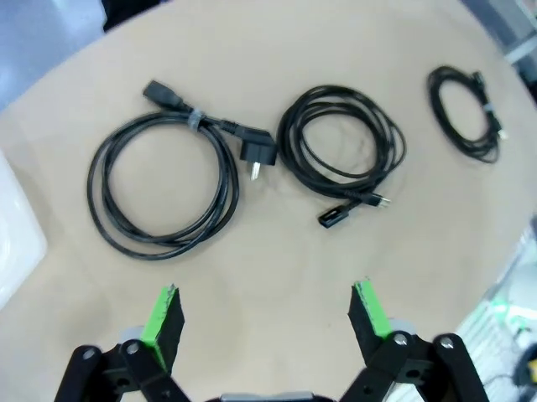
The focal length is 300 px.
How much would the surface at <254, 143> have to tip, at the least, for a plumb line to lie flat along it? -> 79°
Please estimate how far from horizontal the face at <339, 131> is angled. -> 0°
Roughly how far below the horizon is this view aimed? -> 77°
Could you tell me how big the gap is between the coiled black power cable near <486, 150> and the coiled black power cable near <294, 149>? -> 6.8 centimetres
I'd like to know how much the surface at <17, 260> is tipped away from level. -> 14°
